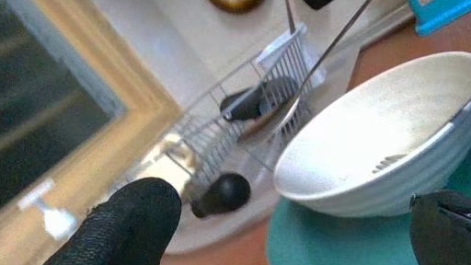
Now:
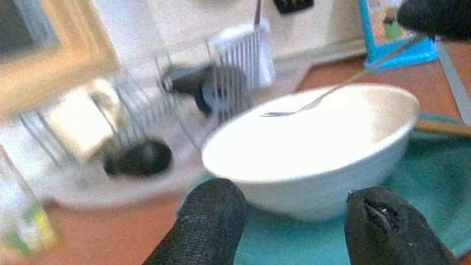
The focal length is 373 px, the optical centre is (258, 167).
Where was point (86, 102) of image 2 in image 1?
[160, 156]
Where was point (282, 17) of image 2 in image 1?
[317, 12]
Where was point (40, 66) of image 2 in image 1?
[118, 136]
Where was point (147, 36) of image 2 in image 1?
[199, 76]
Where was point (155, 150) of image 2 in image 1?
[232, 182]
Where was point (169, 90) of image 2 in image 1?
[231, 120]
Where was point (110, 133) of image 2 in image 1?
[189, 177]
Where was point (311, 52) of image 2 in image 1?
[357, 35]
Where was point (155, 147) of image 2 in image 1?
[232, 179]
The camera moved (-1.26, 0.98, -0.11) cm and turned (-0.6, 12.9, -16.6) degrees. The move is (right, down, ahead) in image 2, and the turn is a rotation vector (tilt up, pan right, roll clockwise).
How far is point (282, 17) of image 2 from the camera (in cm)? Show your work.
Same point in image 1: (317, 12)
Lens distortion: small
With the camera's turn undone = (317, 12) rotated by (0.6, -12.9, 16.6) degrees = (275, 22)
Disparity in x = 275 - 282 = -7 px, too small to triangulate
Depth by eye ≈ 73.5 cm
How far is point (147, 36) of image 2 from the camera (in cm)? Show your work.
Same point in image 1: (199, 76)
Lens distortion: small
With the camera's turn undone = (199, 76) rotated by (0.6, -12.9, 16.6) degrees = (141, 40)
Disparity in x = 141 - 147 = -6 px, too small to triangulate
Depth by eye ≈ 78.6 cm
